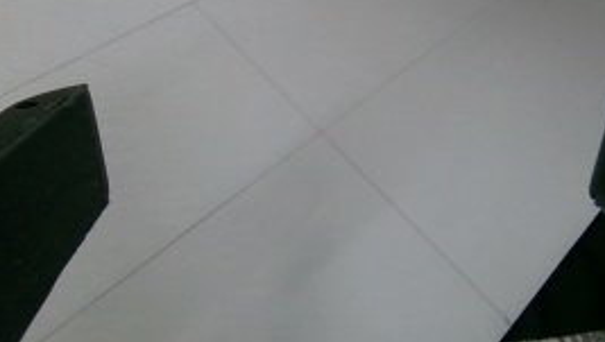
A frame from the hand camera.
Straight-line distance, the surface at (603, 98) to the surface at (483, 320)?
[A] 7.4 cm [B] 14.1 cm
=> [B] 14.1 cm
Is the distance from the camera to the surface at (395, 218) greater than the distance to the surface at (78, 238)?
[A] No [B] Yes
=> [B] Yes
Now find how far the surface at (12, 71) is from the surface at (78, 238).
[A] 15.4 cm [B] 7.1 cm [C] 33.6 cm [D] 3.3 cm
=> [A] 15.4 cm
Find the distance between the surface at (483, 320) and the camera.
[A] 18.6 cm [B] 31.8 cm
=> [A] 18.6 cm
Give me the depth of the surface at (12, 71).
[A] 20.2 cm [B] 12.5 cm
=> [A] 20.2 cm
